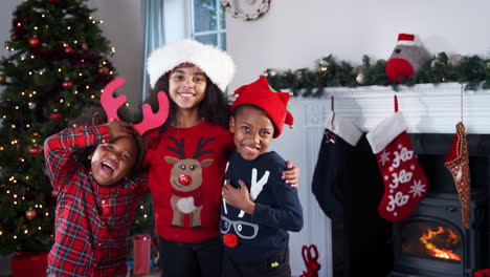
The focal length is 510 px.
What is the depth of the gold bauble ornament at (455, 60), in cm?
237.5
